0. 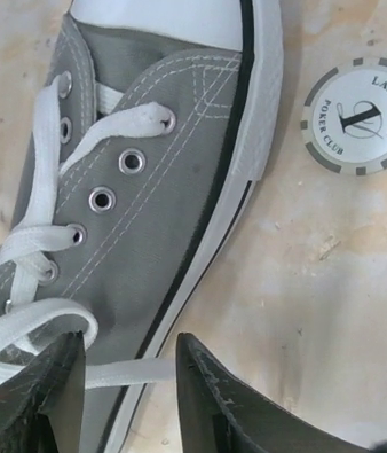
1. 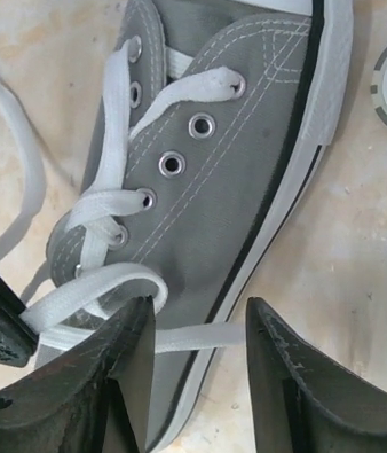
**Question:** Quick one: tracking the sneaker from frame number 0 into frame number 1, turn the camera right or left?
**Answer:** right

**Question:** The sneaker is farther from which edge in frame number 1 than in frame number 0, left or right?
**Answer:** left

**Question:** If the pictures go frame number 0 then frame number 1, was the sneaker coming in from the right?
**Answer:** no

